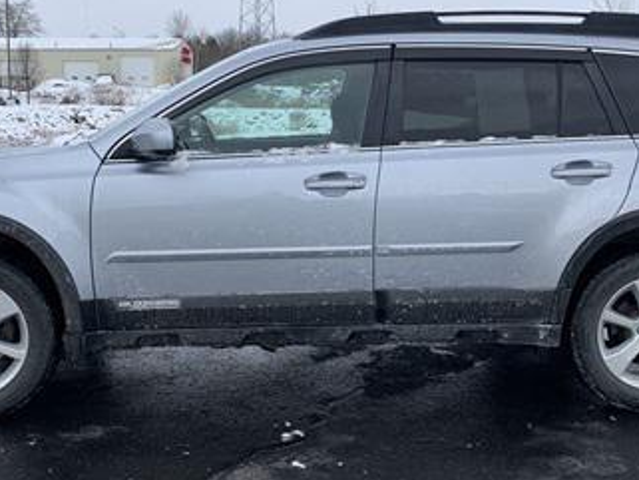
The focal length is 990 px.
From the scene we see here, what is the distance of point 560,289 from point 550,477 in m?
0.94

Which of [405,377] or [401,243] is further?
[405,377]

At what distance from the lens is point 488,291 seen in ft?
15.2

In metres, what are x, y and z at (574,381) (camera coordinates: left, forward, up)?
(-1.38, 5.36, -0.76)

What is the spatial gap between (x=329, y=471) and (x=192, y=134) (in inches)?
65.7

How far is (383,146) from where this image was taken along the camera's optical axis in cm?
461

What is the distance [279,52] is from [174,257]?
1095mm

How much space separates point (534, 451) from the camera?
4.35 metres

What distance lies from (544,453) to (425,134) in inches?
60.6

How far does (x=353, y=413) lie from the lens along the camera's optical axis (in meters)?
4.83

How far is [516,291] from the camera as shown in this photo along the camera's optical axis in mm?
4638

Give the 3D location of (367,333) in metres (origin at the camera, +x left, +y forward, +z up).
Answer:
(-0.23, 4.68, -0.44)

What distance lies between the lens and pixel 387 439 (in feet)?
14.7

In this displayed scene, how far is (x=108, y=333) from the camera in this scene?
15.2 ft

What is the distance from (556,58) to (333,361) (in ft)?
6.97

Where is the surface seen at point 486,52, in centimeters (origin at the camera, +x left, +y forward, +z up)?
(-81, 475, 91)

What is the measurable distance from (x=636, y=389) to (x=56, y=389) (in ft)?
9.63

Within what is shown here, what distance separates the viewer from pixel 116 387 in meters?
5.26

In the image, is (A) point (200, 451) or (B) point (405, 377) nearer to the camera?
(A) point (200, 451)

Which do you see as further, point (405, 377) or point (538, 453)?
point (405, 377)

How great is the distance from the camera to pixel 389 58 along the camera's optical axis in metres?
4.73
